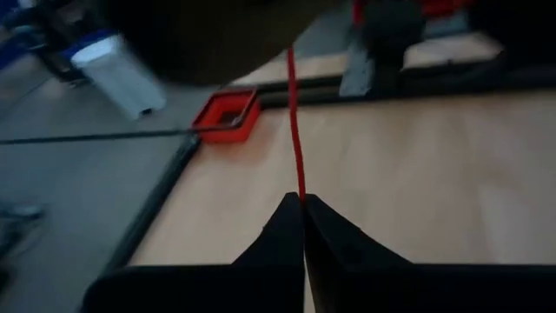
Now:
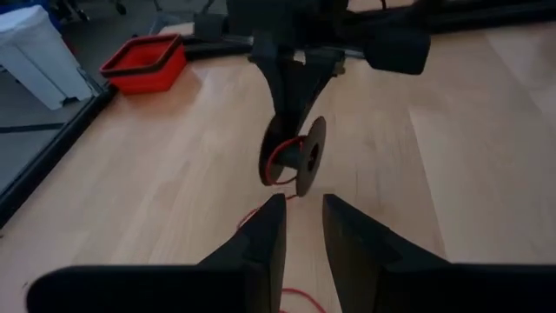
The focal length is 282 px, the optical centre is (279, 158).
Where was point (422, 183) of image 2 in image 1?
hidden
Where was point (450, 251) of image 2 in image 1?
out of view
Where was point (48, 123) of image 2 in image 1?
[132, 132]
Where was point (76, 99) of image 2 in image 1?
[152, 110]
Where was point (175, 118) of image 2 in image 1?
[254, 172]
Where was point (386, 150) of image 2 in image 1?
[457, 229]
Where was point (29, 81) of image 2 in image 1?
[118, 97]
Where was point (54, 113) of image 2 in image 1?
[136, 124]
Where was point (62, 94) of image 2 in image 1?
[141, 106]
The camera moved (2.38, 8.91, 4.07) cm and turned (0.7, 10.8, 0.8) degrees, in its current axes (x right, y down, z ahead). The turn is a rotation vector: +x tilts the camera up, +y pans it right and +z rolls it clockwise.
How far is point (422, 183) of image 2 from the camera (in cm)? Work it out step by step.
Match in image 1: hidden, so can't triangulate
Depth ≈ 26.6 cm
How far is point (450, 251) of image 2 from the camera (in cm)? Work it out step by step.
Match in image 1: out of view, so can't triangulate
Depth ≈ 22.1 cm
